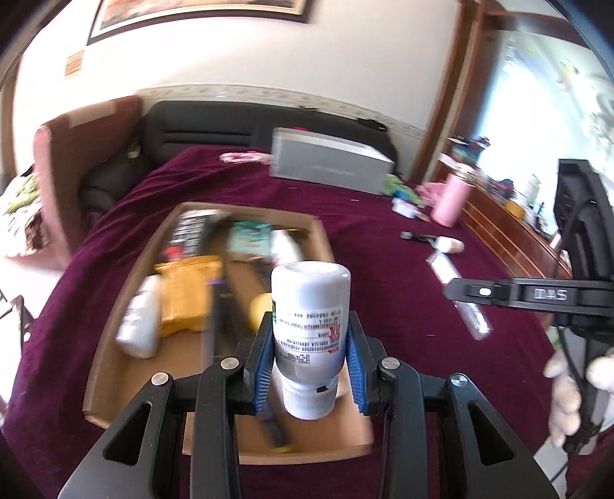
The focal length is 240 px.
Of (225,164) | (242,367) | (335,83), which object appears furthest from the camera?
(335,83)

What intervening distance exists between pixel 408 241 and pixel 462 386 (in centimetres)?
40.1

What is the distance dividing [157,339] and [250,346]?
0.129m

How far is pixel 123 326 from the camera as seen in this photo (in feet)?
0.460

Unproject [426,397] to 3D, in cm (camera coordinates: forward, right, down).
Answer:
(6.1, 3.9, 4.5)

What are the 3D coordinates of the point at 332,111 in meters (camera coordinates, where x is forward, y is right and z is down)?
(1.455, 0.174, -1.073)

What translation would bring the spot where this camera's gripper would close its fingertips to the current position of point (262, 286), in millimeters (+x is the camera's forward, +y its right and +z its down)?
(118, -49, -6)

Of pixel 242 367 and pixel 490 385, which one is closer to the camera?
pixel 242 367

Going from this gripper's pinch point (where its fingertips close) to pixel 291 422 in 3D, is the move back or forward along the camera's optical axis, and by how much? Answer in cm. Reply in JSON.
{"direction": "forward", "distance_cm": 2.0}

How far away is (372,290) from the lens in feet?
0.972

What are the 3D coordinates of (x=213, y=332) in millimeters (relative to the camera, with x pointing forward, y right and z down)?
(161, -71, 54)

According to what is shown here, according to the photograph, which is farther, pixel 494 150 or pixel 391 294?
pixel 494 150

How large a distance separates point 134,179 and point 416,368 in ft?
4.562

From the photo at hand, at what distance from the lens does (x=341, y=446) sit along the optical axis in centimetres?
13.9

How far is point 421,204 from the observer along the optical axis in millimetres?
608

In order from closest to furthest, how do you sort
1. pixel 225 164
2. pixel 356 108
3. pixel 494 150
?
1. pixel 225 164
2. pixel 494 150
3. pixel 356 108

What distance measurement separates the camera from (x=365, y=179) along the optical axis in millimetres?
535

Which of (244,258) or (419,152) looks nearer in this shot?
(244,258)

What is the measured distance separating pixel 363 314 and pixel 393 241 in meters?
0.200

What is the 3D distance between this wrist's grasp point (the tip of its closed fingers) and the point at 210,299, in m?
0.094

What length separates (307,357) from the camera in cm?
8.7

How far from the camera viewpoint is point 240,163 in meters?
0.528

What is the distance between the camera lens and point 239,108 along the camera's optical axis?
121.8 centimetres

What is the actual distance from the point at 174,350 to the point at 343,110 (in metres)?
1.778

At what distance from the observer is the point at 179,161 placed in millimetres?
481

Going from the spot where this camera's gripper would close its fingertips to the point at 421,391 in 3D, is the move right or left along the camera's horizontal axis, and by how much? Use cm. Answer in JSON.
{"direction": "right", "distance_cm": 3.5}
